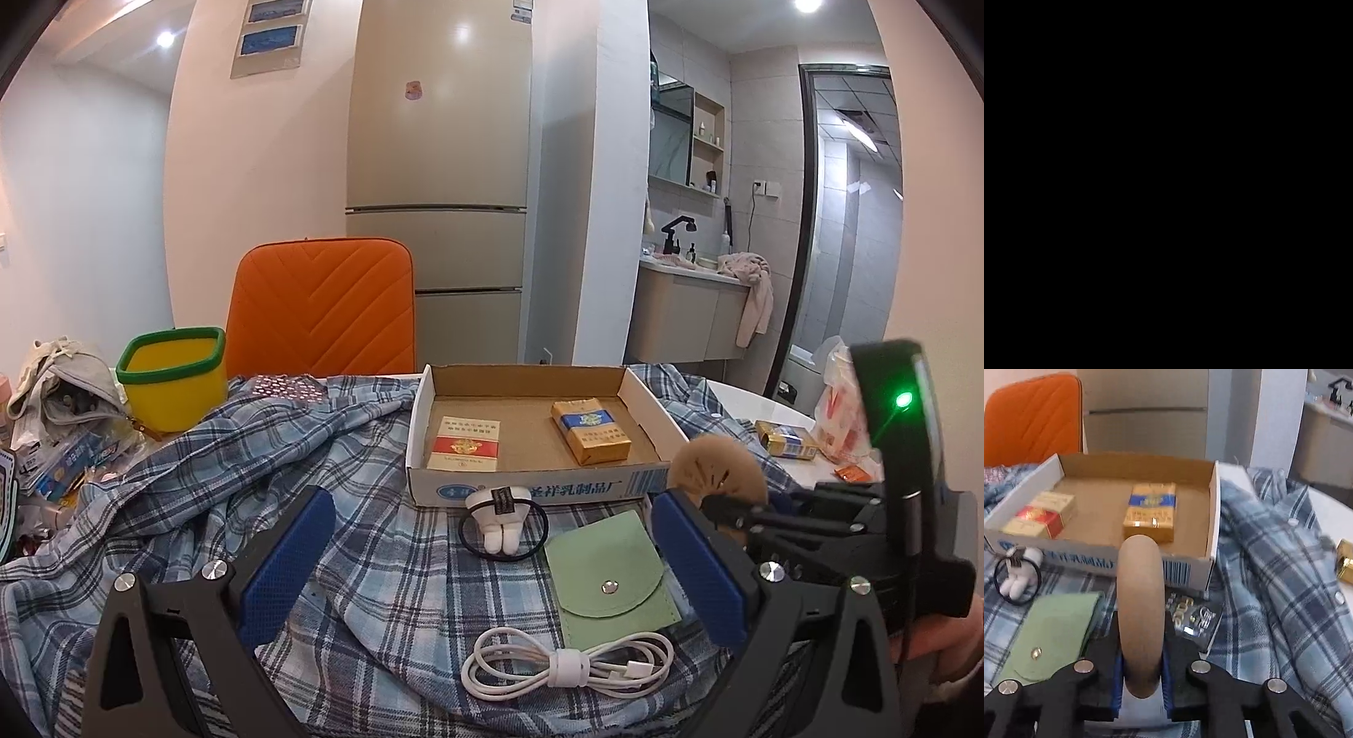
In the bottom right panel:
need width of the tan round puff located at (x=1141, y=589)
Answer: 1.7 centimeters.
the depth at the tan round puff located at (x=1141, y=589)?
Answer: 8.9 centimeters.
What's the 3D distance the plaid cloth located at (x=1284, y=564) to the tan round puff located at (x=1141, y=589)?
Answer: 15.7 centimeters.
